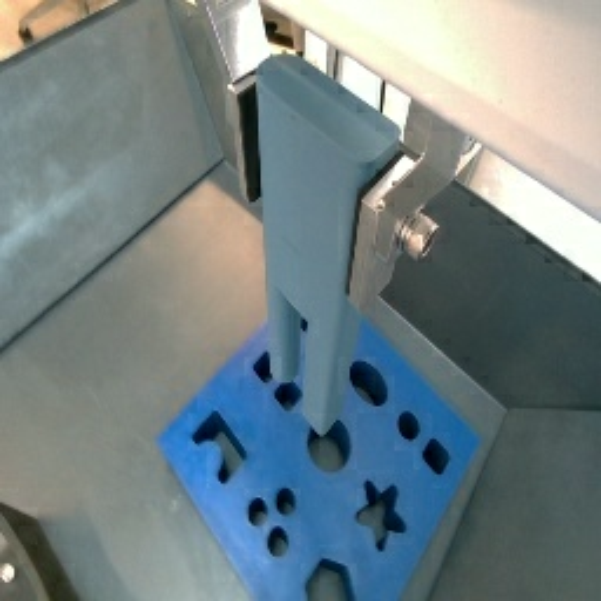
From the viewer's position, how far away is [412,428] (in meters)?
0.381

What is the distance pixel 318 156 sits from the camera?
116 millimetres

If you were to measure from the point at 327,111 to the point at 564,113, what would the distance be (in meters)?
0.068

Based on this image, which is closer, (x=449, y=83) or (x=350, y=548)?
(x=449, y=83)

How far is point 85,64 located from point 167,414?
363 millimetres

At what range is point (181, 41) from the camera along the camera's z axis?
54.9 centimetres

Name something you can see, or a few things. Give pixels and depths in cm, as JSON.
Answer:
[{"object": "board", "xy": [235, 388], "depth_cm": 38.1}]

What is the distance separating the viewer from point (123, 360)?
0.446 m

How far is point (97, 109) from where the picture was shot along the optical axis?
493 mm

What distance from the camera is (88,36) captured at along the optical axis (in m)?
0.480

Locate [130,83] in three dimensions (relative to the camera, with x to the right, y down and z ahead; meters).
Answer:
(-0.231, -0.231, 0.514)

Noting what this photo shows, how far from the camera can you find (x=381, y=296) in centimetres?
49.4

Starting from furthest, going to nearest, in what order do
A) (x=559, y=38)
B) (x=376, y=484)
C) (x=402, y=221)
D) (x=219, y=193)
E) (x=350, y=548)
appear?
1. (x=219, y=193)
2. (x=376, y=484)
3. (x=350, y=548)
4. (x=402, y=221)
5. (x=559, y=38)

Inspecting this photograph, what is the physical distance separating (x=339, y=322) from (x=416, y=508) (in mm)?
249

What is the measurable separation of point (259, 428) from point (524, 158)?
0.327 metres

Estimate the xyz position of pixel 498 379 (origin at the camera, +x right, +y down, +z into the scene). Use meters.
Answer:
(0.240, 0.069, 0.425)

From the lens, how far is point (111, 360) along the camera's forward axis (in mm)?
445

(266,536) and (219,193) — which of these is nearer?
(266,536)
